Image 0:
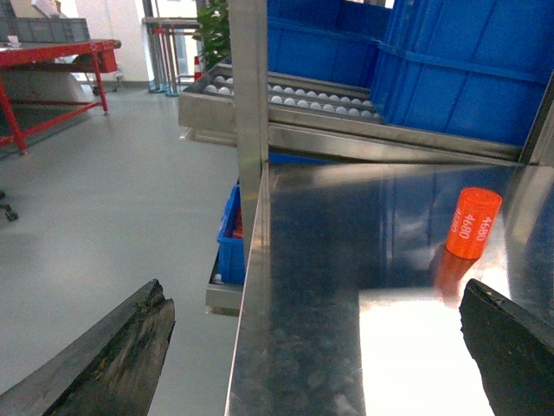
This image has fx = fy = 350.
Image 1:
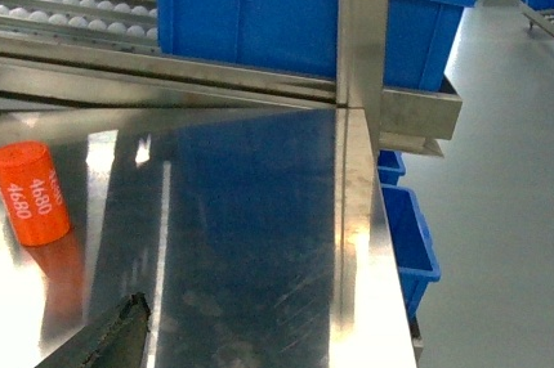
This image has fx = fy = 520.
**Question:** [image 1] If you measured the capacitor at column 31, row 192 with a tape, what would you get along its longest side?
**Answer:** 9.3 cm.

